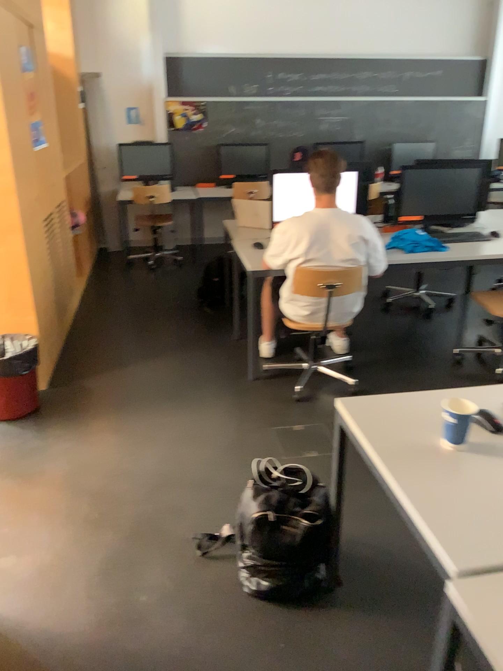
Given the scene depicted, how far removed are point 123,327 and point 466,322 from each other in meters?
2.57

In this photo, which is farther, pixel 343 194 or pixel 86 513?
pixel 343 194

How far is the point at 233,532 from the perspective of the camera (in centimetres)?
211

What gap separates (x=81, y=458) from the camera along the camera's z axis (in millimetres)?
2627

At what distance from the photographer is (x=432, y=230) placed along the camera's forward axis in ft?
11.8

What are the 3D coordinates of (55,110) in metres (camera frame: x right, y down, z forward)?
(-1.35, -1.51, 3.86)

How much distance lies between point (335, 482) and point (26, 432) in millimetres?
1751

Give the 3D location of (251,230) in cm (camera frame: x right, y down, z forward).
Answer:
(1, -81, 463)

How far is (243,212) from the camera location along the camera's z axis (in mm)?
4895

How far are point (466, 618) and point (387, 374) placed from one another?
2.47 metres

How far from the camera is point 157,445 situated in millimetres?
2729

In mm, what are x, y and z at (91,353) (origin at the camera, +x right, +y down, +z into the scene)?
(-1060, 172, 3723)

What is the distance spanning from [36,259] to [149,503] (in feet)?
5.06

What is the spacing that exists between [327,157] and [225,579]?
2.92m

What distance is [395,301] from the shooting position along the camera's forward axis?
4633mm

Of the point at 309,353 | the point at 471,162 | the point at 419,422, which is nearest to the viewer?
the point at 419,422

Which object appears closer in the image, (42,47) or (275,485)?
(275,485)

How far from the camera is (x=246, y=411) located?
3.04m

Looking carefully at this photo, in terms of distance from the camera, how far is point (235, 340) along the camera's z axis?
399 centimetres

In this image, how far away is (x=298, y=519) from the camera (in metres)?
1.79

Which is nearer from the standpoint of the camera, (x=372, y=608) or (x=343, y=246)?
(x=372, y=608)

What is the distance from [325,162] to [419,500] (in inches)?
120

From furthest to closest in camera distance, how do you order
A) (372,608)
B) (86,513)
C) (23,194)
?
1. (23,194)
2. (86,513)
3. (372,608)
